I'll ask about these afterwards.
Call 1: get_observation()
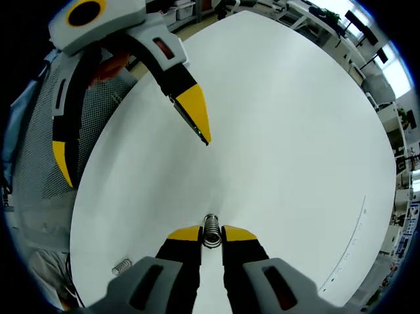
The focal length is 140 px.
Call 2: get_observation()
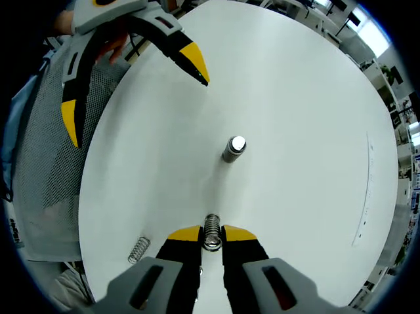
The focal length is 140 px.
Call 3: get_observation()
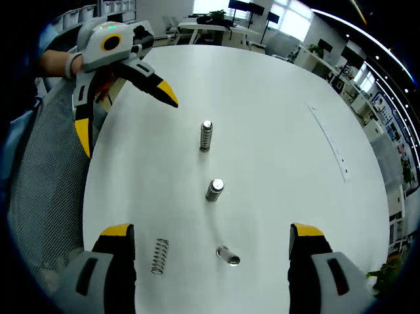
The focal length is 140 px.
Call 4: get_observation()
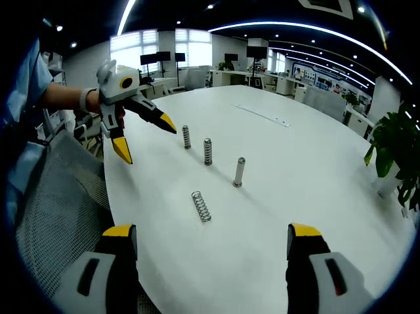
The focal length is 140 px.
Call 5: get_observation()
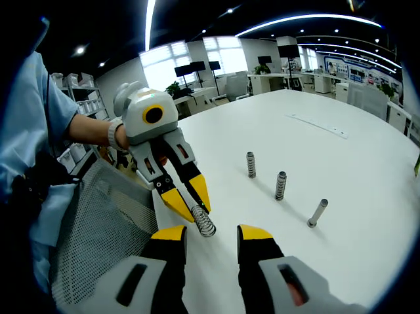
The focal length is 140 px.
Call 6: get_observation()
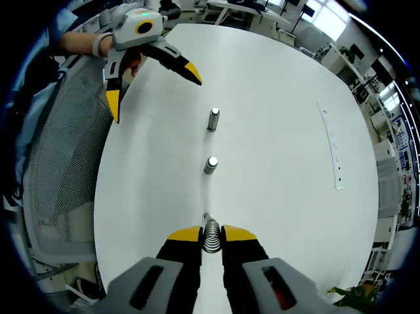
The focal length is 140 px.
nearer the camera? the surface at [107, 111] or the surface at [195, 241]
surface at [195, 241]
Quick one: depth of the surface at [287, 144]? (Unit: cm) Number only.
27.9
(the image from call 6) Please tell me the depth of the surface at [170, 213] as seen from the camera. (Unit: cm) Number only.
21.4
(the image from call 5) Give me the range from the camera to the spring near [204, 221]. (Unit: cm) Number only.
14.5
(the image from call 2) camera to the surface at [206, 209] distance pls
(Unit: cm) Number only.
16.0
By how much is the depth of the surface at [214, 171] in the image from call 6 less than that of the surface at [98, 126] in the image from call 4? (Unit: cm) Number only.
124.9
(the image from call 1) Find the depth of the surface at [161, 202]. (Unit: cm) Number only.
16.7
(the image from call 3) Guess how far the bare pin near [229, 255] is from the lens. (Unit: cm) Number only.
11.6
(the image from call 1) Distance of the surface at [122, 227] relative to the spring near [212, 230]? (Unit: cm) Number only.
14.8
